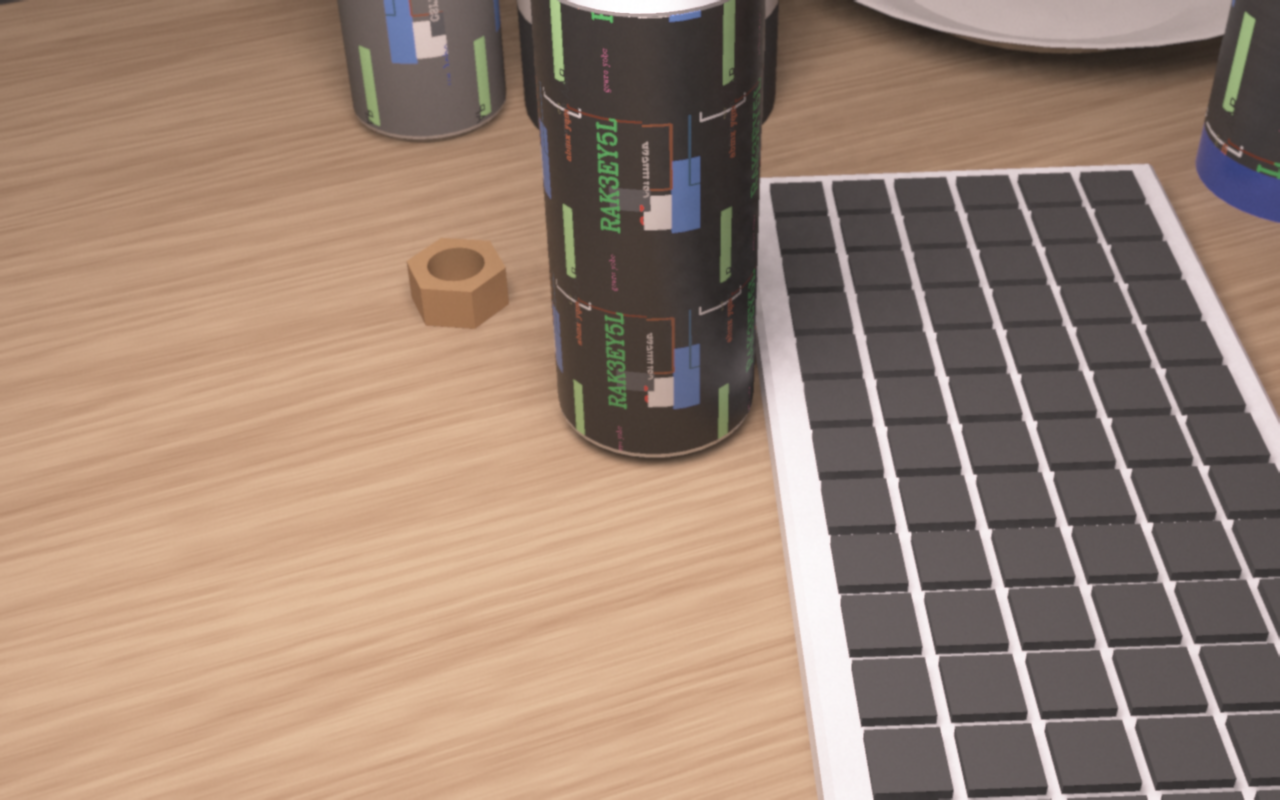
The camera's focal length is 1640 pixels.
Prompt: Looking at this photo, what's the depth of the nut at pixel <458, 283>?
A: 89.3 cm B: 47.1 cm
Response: B

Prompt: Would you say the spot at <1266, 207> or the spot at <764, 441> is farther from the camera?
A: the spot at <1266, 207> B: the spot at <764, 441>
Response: A

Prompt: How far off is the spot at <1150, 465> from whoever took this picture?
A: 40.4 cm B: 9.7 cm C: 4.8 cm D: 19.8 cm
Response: A

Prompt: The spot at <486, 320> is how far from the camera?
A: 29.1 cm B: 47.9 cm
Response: B

